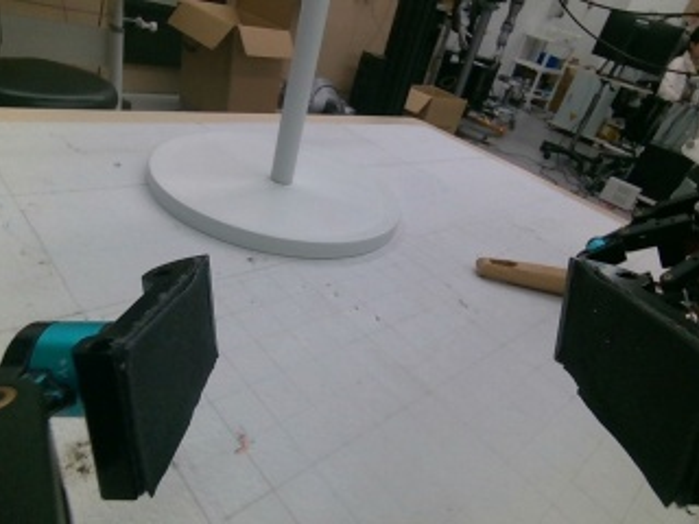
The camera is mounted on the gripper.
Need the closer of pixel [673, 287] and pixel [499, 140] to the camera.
pixel [673, 287]

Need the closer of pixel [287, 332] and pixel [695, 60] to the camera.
pixel [287, 332]

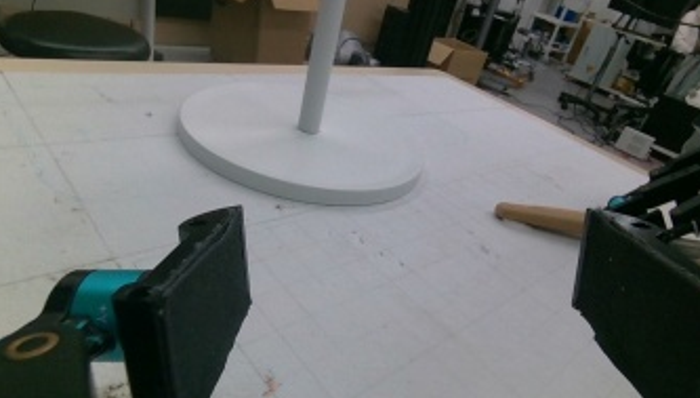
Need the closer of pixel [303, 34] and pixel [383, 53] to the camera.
pixel [303, 34]

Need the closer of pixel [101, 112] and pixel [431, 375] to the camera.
pixel [431, 375]

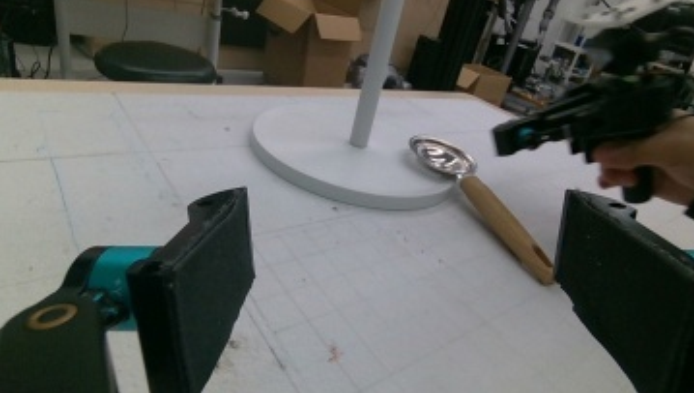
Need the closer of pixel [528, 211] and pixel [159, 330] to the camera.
pixel [159, 330]

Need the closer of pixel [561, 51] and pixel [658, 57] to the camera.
pixel [658, 57]

